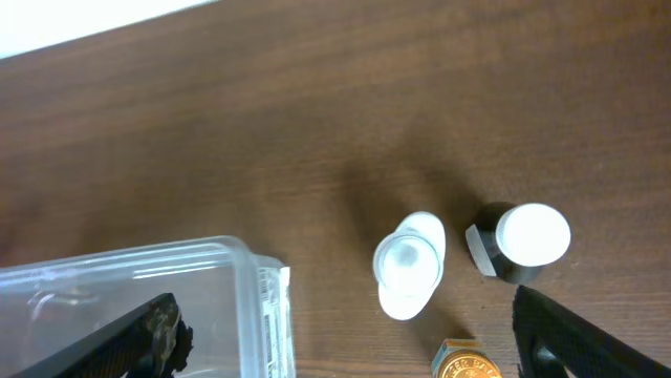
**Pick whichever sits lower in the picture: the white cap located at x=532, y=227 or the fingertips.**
the fingertips

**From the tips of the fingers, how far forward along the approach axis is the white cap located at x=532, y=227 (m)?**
roughly 0.071 meters

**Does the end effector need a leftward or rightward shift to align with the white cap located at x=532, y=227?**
right

